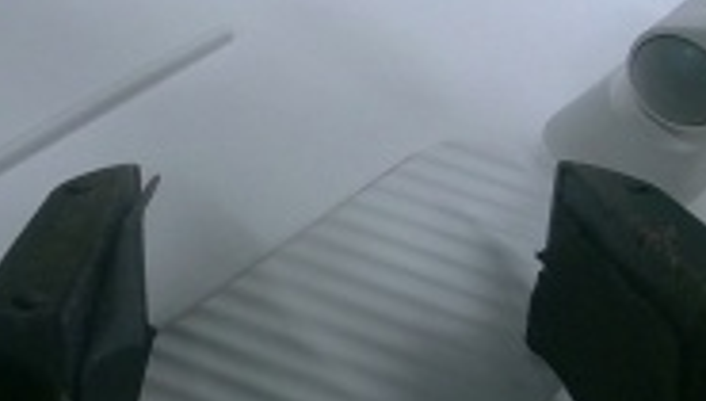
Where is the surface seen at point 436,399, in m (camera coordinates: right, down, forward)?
(0.011, 0.026, 0.113)

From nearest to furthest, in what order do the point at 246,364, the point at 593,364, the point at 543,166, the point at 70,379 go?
the point at 70,379 → the point at 593,364 → the point at 246,364 → the point at 543,166

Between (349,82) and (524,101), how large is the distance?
0.095 ft

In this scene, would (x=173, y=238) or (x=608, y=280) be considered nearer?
(x=608, y=280)

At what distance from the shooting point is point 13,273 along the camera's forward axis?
0.071 m

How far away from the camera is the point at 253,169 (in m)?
0.127

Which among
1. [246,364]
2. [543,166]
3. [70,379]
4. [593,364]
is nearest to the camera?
[70,379]

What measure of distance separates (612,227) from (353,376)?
4.4 cm

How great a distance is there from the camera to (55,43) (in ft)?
0.448

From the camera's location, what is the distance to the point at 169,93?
134 millimetres

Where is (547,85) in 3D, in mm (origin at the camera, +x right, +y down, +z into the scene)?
(32, -19, 142)

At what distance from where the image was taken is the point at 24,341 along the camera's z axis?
64 millimetres

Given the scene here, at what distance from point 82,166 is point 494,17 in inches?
3.00

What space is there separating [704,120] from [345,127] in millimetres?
51

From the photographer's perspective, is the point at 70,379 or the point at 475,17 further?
the point at 475,17

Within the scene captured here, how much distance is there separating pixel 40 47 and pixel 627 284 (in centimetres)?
10.2

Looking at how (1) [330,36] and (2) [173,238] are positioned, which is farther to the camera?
(1) [330,36]

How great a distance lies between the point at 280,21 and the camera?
144 mm

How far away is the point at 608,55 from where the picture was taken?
0.147m

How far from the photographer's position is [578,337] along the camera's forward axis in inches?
3.56

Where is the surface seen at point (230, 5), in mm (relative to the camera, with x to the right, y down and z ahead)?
(-22, -34, 145)

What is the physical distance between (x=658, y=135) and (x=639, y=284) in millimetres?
51

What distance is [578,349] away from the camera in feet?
0.297
